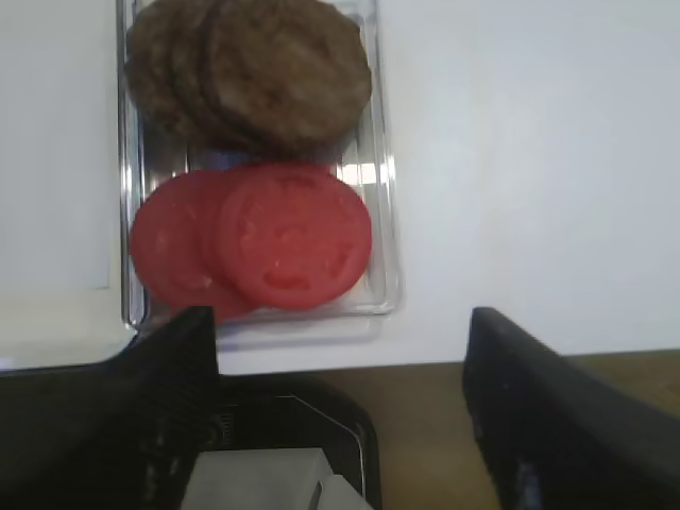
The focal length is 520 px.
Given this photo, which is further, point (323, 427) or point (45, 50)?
point (323, 427)

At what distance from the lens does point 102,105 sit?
311 millimetres

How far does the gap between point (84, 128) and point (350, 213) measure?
0.17 metres

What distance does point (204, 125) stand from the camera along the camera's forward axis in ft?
0.84

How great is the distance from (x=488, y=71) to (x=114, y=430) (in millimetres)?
286

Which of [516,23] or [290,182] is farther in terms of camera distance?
[516,23]

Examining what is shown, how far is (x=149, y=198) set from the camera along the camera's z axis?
0.26 meters

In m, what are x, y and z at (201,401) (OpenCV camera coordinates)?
(-0.030, 0.034, 0.110)

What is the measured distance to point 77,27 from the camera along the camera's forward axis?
1.045ft

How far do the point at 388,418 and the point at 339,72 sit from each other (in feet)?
2.98

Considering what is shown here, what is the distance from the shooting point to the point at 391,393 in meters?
1.06

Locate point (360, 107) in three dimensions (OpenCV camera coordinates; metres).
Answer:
(0.009, -0.068, 0.270)

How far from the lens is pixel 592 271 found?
11.17 inches

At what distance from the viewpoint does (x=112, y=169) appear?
30.6cm

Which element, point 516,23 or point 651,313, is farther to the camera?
point 516,23

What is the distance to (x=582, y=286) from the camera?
11.14 inches

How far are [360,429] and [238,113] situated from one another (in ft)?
2.76

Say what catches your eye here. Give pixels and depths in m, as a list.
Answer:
- tomato slices (256, 239): 0.258 m
